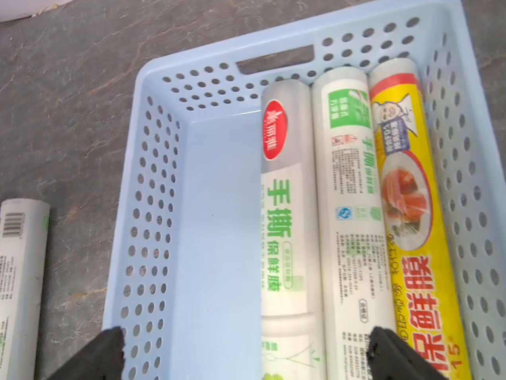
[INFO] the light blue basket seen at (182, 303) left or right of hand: left
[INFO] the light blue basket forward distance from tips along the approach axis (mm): 130
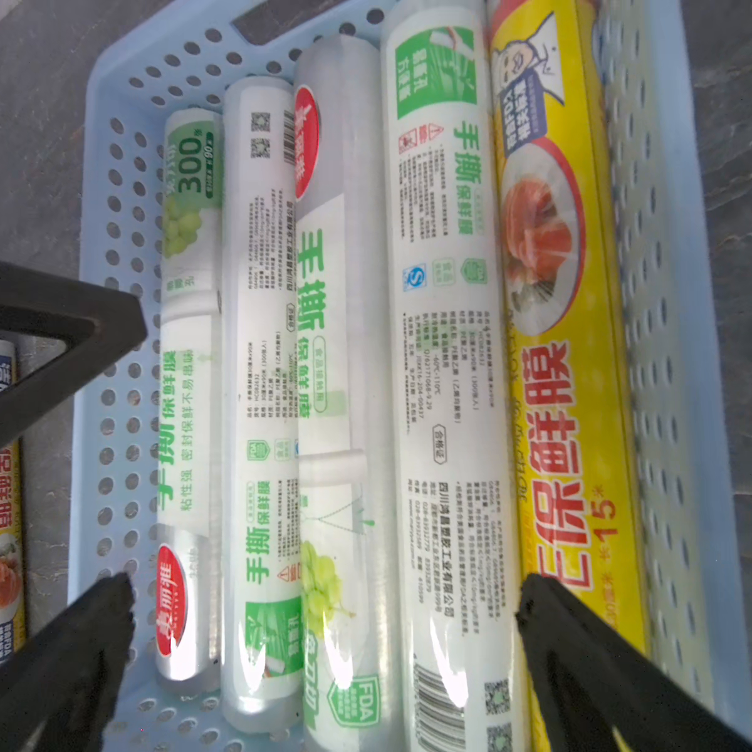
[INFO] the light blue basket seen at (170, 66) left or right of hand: left
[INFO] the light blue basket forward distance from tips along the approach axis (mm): 208
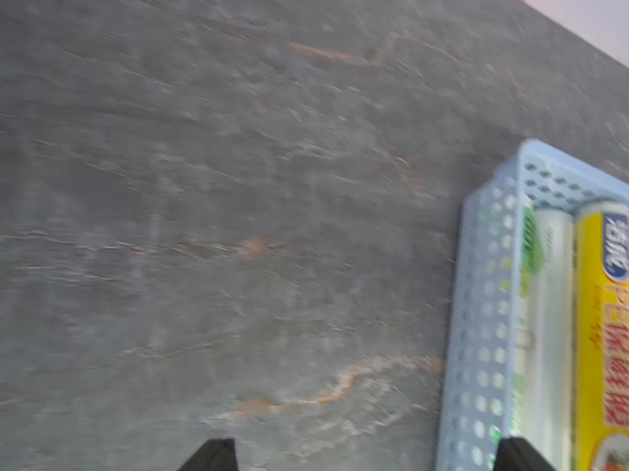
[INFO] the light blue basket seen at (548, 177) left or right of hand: right
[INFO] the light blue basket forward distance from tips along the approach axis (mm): 219
